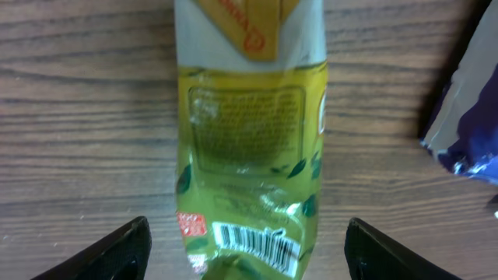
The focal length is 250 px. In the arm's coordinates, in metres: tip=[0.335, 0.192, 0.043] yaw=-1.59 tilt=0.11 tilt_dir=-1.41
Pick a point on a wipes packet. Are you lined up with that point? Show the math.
Wipes packet: at (251, 41)
Where the gripper would land: (245, 228)
Error right in the picture ~ 0.001 m
Error up in the picture ~ 0.067 m
Picture right, in the arm's axes = (cos(yaw), sin(yaw)) = (cos(-1.59), sin(-1.59)) = (-0.019, -1.000)
Picture up, in the arm's axes = (-sin(yaw), cos(yaw)) = (1.000, -0.019)
Move = error right * picture right + error up * picture up = 0.001 * (-0.019, -1.000) + 0.067 * (1.000, -0.019) = (0.067, -0.002) m
Target = tip + move = (0.335, 0.192) + (0.067, -0.002) = (0.402, 0.190) m
Distance to move = sqrt(0.067**2 + (-0.002)**2) = 0.067 m
Lined up (within 0.02 m)? 0.067 >= 0.02, so no
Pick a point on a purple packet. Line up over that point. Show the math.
Purple packet: at (461, 138)
Where the gripper would land: (245, 228)
Error right in the picture ~ 0.093 m
Error up in the picture ~ 0.028 m
Picture right, in the arm's axes = (cos(yaw), sin(yaw)) = (cos(-1.59), sin(-1.59)) = (-0.019, -1.000)
Picture up, in the arm's axes = (-sin(yaw), cos(yaw)) = (1.000, -0.019)
Move = error right * picture right + error up * picture up = 0.093 * (-0.019, -1.000) + 0.028 * (1.000, -0.019) = (0.026, -0.094) m
Target = tip + move = (0.335, 0.192) + (0.026, -0.094) = (0.361, 0.098) m
Distance to move = sqrt(0.026**2 + (-0.094)**2) = 0.098 m
Already lined up (within 0.02 m)? 0.098 >= 0.02, so no
